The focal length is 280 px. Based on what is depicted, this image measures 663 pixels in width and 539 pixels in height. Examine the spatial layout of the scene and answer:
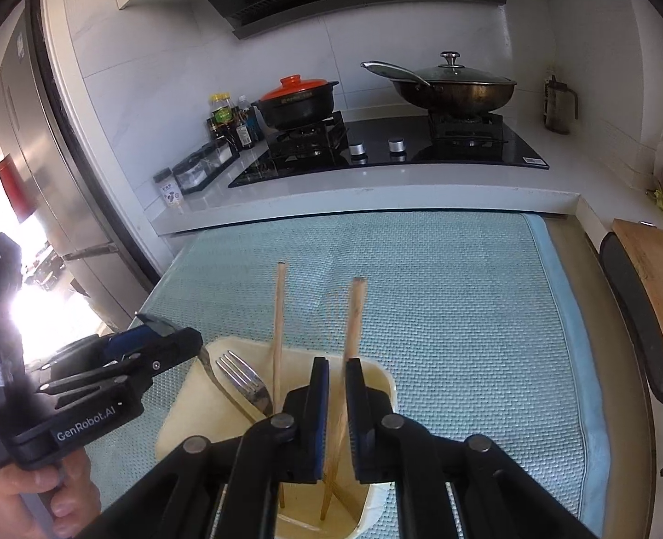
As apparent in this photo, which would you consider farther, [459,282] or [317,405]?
[459,282]

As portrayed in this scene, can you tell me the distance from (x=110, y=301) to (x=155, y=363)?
4.610 ft

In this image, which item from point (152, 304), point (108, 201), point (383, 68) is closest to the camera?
point (383, 68)

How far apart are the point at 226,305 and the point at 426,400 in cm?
33.1

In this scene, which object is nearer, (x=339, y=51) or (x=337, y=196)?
(x=337, y=196)

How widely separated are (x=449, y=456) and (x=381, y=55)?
1032 mm

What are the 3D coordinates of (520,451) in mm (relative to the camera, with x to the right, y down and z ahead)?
(182, 169, 182)

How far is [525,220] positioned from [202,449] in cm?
52.6

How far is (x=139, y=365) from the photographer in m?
0.115

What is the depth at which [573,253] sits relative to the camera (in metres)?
0.336

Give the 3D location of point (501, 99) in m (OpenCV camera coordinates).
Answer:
(0.376, -0.390, 0.465)

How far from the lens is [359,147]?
571mm

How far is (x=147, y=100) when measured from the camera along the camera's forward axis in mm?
602

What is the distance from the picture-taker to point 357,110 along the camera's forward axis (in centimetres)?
88.1

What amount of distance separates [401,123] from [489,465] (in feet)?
2.858

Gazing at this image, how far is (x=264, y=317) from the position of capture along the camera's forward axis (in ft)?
1.294

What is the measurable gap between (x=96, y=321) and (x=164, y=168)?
1717mm

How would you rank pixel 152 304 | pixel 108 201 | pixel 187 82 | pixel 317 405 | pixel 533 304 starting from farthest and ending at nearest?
pixel 187 82
pixel 108 201
pixel 152 304
pixel 533 304
pixel 317 405

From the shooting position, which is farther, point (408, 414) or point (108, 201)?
point (108, 201)

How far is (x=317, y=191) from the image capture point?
51.8cm

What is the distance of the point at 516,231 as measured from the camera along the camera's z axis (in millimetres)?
393

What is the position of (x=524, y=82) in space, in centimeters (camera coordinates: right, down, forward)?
(63.8, -64.5, 62.4)

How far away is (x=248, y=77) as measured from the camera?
0.859 m
